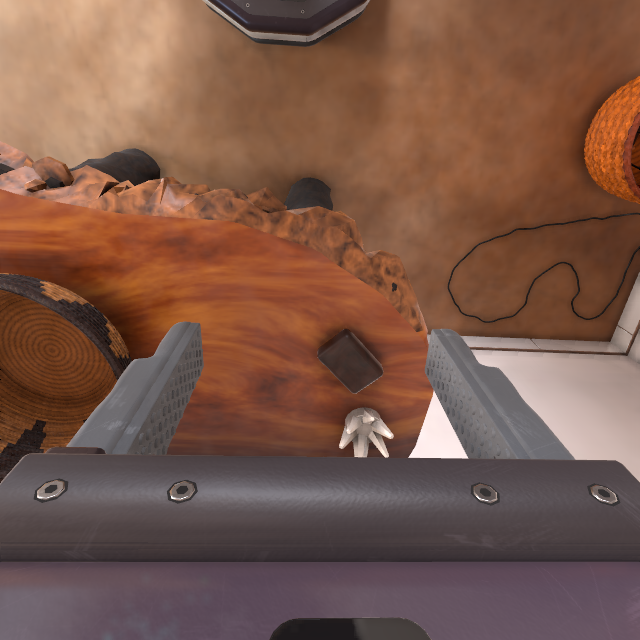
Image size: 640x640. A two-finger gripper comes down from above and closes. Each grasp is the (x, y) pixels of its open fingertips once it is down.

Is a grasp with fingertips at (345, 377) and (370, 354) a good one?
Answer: No

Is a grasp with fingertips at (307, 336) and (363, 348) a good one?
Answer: No

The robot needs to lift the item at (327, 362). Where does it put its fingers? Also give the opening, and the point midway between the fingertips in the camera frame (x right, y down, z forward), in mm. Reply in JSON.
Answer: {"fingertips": [[328, 373], [371, 342]], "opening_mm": 82, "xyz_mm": [44, 56, 608]}

